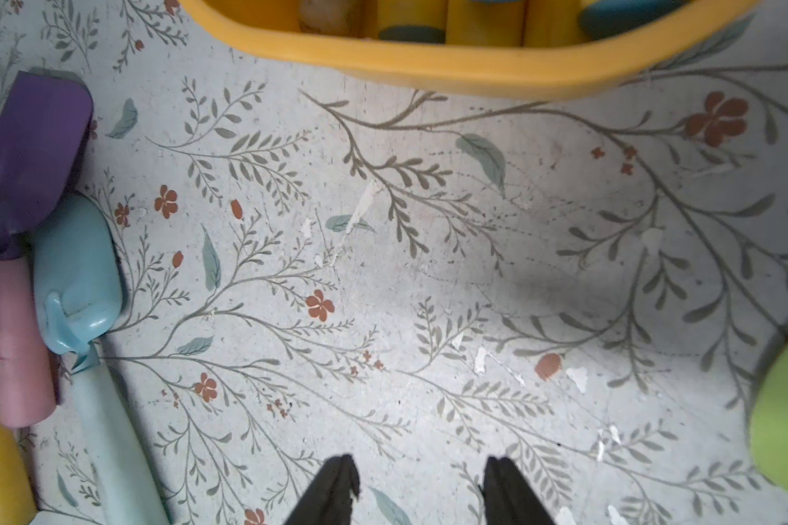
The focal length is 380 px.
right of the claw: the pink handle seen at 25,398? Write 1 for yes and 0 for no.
0

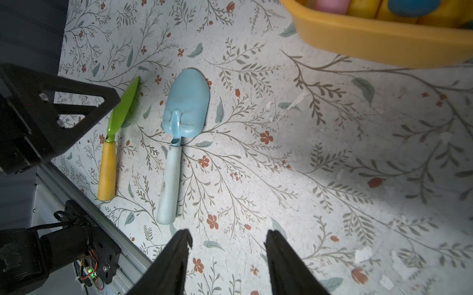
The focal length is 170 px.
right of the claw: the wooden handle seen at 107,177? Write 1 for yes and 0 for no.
0

